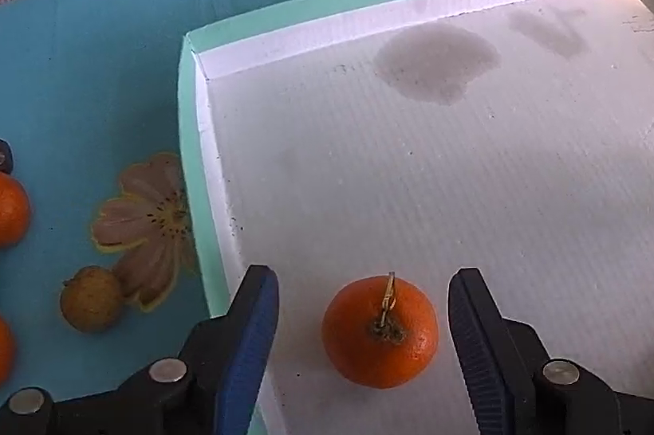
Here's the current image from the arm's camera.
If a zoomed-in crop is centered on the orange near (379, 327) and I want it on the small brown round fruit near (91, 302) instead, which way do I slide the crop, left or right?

left

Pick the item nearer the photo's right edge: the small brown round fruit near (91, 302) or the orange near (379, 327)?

the orange

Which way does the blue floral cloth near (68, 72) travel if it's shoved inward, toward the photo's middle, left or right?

right

